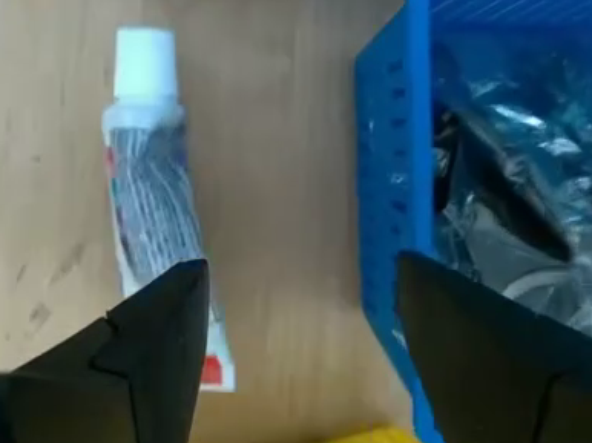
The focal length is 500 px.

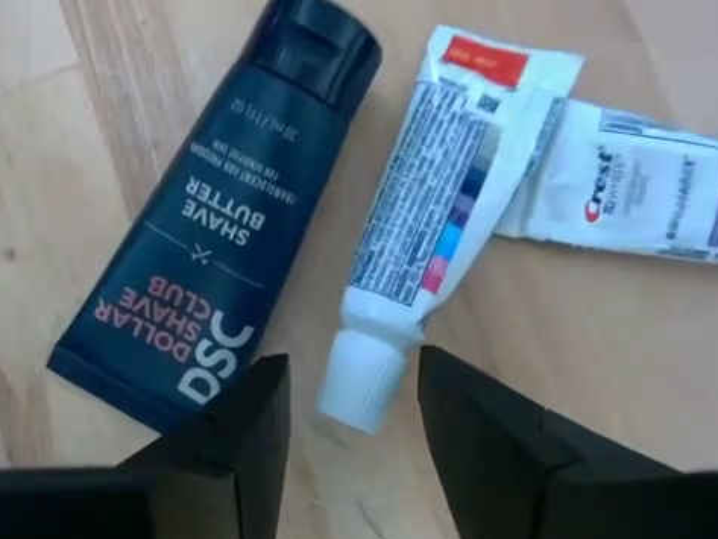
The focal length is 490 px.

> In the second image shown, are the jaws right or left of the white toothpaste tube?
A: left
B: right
A
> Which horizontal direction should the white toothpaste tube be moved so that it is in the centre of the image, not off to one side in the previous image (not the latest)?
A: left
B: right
B
